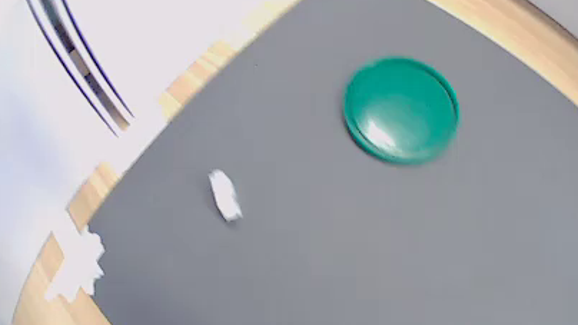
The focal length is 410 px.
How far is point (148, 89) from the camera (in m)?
0.288
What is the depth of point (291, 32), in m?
0.331
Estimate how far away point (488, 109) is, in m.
0.301
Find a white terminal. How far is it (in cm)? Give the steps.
Position in the image: (225, 196)
Edges: (216, 169), (233, 221)
Apparent span = √((233 − 216)² + (221 − 169)²) = 55 px
Real span ≈ 3.5 cm
Distance = focal length × real span / apparent span = 410 × 3.5 / 55 = 26.1 cm
